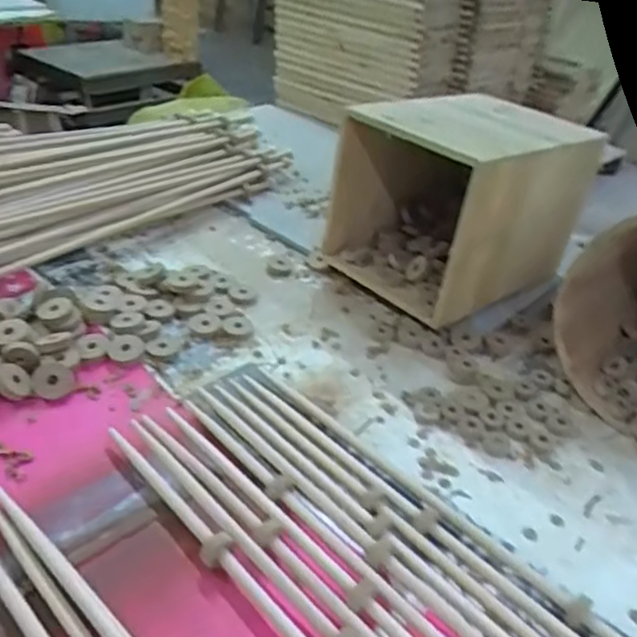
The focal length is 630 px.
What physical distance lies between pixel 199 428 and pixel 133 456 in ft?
0.233

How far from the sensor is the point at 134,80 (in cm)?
233.2

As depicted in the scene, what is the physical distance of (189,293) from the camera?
0.741m

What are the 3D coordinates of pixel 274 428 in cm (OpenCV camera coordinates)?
(-4.0, 10.1, 57.8)

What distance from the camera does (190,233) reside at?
886mm

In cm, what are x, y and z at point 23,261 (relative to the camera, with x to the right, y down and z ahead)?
(-34.1, -6.6, 73.3)

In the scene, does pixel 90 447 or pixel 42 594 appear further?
pixel 90 447

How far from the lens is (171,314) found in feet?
2.345

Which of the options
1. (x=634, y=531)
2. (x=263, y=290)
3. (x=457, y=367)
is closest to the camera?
(x=634, y=531)

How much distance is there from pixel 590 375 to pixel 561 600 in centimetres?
25.5

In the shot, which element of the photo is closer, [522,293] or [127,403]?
[127,403]

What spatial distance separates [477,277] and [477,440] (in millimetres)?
203

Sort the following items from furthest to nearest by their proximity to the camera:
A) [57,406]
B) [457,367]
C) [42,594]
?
1. [457,367]
2. [57,406]
3. [42,594]

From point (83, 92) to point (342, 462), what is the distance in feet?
8.029

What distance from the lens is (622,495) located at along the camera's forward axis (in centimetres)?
55.7

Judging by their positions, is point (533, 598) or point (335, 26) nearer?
point (533, 598)

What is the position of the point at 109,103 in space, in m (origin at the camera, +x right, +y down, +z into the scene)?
(-0.825, -0.851, 2.505)

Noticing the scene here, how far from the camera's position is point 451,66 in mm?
1277

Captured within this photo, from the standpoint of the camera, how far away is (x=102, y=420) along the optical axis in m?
0.580

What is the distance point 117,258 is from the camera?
841mm

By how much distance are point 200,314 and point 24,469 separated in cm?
25.9

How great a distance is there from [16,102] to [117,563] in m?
2.524

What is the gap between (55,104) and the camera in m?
2.576
